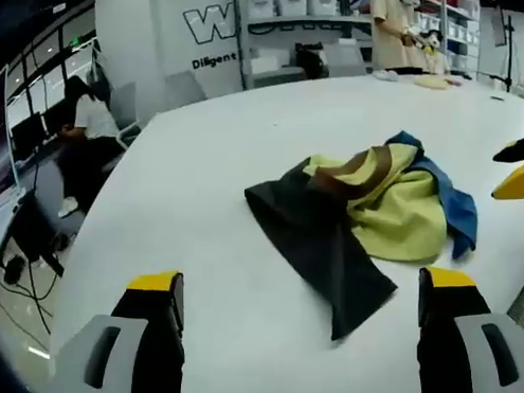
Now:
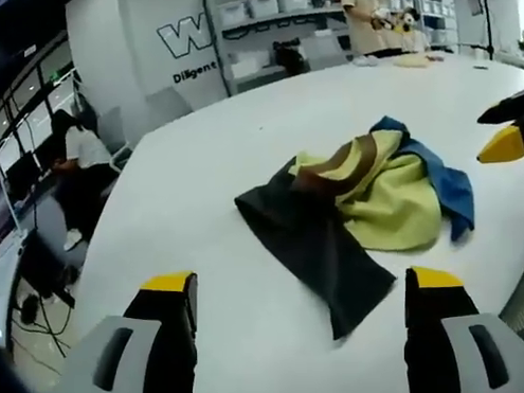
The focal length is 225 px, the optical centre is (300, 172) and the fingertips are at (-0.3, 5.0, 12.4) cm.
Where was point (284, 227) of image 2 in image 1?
[293, 225]
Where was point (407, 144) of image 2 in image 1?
[420, 160]
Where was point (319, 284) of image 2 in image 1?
[323, 285]
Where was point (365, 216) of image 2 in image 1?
[373, 224]
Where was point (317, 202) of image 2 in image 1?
[332, 204]
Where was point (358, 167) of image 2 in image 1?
[373, 176]
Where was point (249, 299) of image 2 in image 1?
[248, 292]
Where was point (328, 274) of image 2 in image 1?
[333, 276]
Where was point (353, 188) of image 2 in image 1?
[364, 195]
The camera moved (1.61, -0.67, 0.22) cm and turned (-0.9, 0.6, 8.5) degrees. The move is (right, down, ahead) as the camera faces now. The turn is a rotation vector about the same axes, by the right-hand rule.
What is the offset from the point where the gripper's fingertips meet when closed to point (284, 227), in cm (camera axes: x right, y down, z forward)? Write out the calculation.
Match in image 1: (293, 225)
Lens distortion: small
With the camera's turn undone = (293, 225) rotated by (0.9, -0.6, -8.5) degrees = (298, 222)
Parallax in x = 298 - 284 = 14 px
Pixels from centre = 298 - 300 = -2 px
Depth = (focal length · move right - pixels from centre · move ahead) / parallax = (225 · 1.61 - (-2) · 0.22) / 14 = (362.25 - (-0.44)) / 14 = 362.69 / 14 = 25.9 cm
Right of the camera = (x - centre x) · depth / focal length = (284 - 300) · 25.9 / 225 = -1.8 cm
Down from the camera = (y - centre y) · depth / focal length = (227 - 172) · 25.9 / 225 = 6.3 cm
Offset = (right, down, depth) - fingertips = (-1.8, 6.3, 25.9) - (-0.3, 5.0, 12.4) = (-1.5, 1.3, 13.5) cm
Between the fingers? no
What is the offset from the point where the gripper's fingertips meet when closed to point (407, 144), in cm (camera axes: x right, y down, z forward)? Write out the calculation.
Match in image 1: (420, 160)
Lens distortion: too large to triangulate
Depth ≈ 30.1 cm
Right of the camera ≈ 15.6 cm
Down from the camera ≈ -4.1 cm
Offset = (right, down, depth) - fingertips = (15.6, -4.1, 30.1) - (-0.3, 5.0, 12.4) = (15.9, -9.1, 17.7) cm
Between the fingers? no
